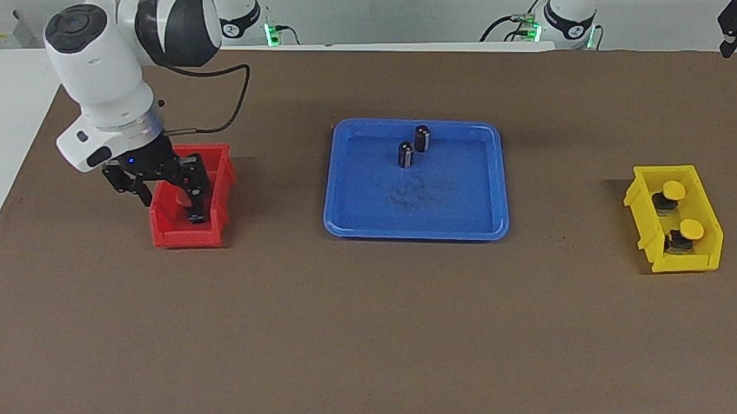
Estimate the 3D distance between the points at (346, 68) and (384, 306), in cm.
55.6
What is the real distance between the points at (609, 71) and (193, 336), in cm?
100.1
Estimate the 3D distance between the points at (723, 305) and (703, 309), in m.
0.037
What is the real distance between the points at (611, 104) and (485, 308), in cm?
54.5
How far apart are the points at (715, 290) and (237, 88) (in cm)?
100.5
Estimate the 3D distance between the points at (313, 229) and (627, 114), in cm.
69.9
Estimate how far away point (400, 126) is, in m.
1.092
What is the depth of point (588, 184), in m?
1.038
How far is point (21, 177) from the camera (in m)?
1.020
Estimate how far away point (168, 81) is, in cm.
117.2
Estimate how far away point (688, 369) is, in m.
0.839
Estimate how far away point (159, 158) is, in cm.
75.1
